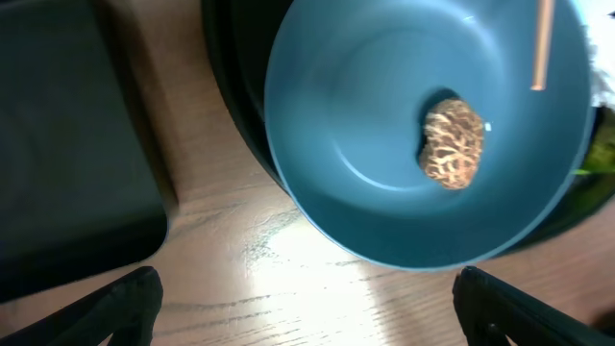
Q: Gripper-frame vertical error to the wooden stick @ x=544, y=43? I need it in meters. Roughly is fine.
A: Up: 0.06 m
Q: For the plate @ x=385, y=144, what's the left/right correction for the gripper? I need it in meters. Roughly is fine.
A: Right: 0.06 m
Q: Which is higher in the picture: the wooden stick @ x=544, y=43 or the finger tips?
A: The wooden stick @ x=544, y=43
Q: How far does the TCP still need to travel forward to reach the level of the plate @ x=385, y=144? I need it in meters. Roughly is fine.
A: 0.14 m
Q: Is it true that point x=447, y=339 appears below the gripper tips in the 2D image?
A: Yes
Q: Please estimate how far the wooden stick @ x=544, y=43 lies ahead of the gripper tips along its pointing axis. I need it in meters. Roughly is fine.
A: 0.14 m
